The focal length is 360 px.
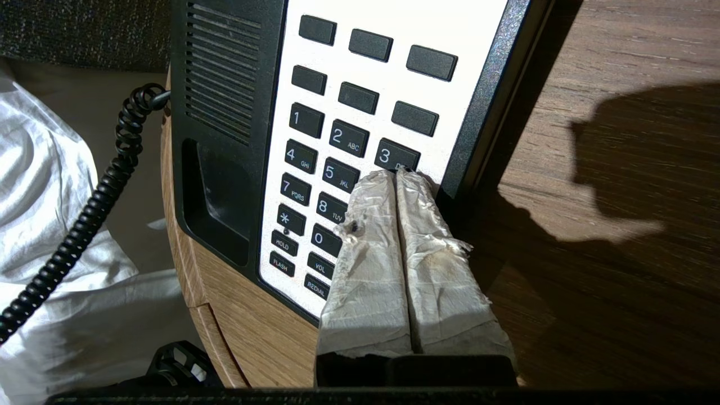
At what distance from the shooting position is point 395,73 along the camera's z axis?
0.116m

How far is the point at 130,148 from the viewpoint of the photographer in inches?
9.14

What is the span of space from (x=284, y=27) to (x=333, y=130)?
0.042 meters

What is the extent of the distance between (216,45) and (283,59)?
3.8 cm

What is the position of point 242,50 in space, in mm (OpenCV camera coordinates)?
(-47, -64, 147)

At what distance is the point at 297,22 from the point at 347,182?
0.200ft

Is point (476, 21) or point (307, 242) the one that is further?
point (307, 242)

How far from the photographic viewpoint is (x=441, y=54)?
0.349 ft

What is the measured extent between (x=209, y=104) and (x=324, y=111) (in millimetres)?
65

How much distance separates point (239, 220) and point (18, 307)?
0.176 metres

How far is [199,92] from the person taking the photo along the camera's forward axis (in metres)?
0.168

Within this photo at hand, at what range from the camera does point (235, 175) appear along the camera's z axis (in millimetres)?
182

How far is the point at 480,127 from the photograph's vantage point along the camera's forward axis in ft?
0.348

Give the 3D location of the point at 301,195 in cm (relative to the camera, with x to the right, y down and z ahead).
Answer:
(-2.4, -0.4, 15.2)

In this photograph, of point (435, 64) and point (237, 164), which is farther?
point (237, 164)

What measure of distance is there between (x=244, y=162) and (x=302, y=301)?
0.070 meters

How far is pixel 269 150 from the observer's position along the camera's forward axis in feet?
0.508

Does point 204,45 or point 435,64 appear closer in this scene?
point 435,64

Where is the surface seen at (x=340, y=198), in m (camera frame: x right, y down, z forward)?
(-0.007, -0.003, 0.141)

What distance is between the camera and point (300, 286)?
168mm

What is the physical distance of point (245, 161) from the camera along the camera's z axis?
16.4cm
